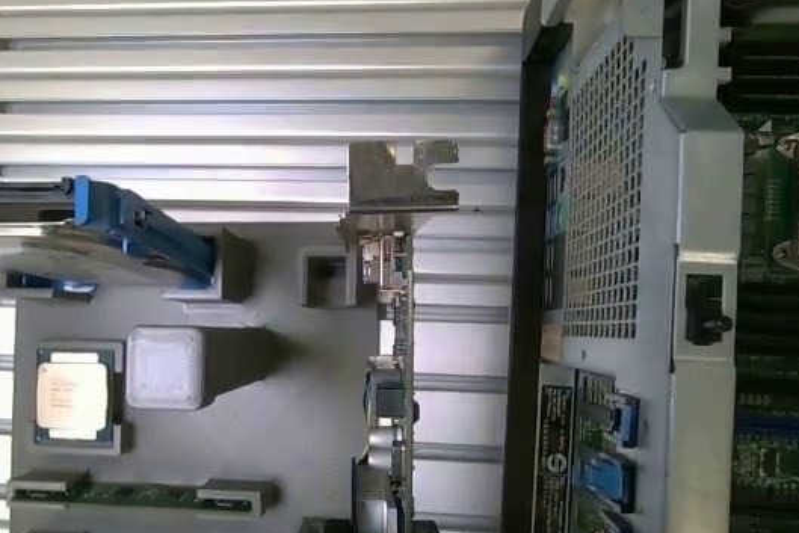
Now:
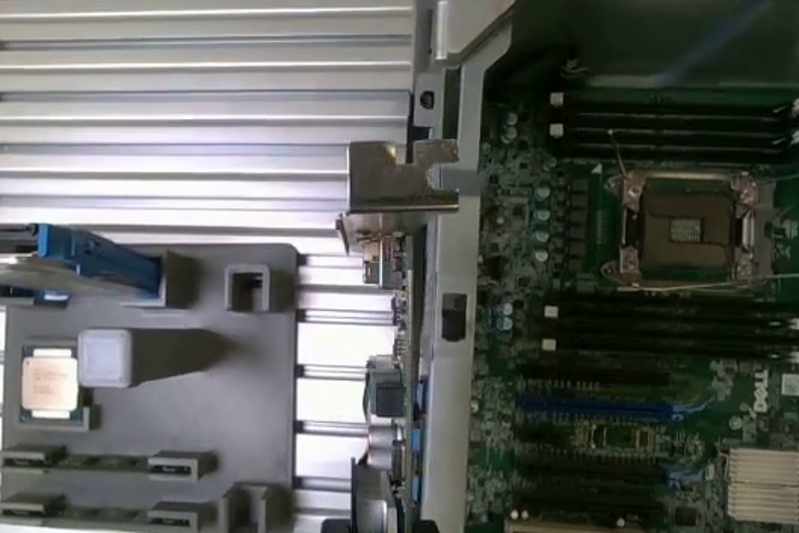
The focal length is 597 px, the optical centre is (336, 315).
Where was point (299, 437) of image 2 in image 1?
hidden
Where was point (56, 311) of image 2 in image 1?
[78, 306]
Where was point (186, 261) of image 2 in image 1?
[243, 245]
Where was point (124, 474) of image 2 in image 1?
[166, 510]
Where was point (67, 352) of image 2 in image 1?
[93, 357]
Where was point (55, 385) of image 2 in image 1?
[76, 398]
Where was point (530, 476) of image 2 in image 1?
hidden
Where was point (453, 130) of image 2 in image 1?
[675, 44]
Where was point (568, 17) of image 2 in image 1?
out of view
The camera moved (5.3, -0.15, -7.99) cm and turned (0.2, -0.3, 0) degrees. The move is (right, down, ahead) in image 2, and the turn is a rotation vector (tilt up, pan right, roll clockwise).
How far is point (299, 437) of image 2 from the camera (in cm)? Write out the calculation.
Match in image 1: hidden, so can't triangulate
Estimated depth ≈ 41.2 cm
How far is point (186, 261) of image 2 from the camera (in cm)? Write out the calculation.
Match in image 1: (243, 245)
Lens distortion: small
Corrected for the turn = (243, 245) rotated by (-0.2, 0.3, 0) degrees = (246, 247)
Disparity in x = 246 - 186 = 60 px
Pixels from centre = 246 - 336 = -90 px
Depth = (focal length * move right - pixels from centre * move ahead) / disparity = (597 * 5.3 - (-90) * (-7.99)) / 60 = (3164.1 - 719.1) / 60 = 2445 / 60 = 40.8 cm
